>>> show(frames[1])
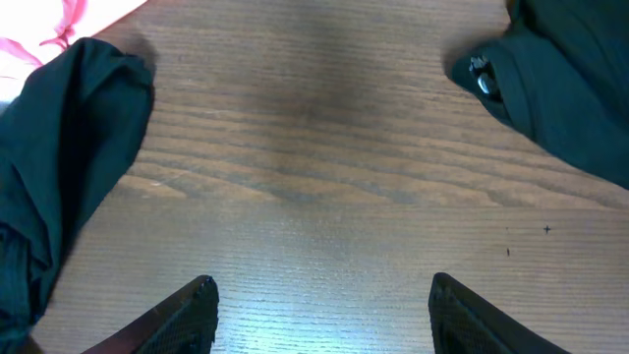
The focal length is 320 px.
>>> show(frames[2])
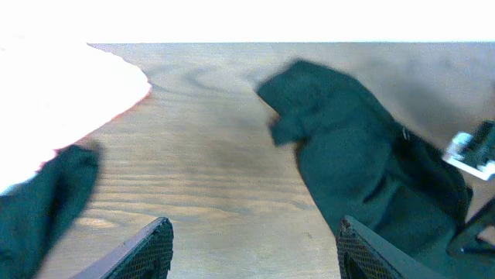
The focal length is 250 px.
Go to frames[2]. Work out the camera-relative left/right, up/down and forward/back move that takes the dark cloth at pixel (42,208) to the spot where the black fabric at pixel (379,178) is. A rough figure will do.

right 42 cm, up 2 cm, forward 9 cm

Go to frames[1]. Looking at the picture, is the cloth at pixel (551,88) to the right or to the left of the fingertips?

right

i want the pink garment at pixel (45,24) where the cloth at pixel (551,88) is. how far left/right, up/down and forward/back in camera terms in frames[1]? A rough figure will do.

right 39 cm, down 4 cm, forward 2 cm

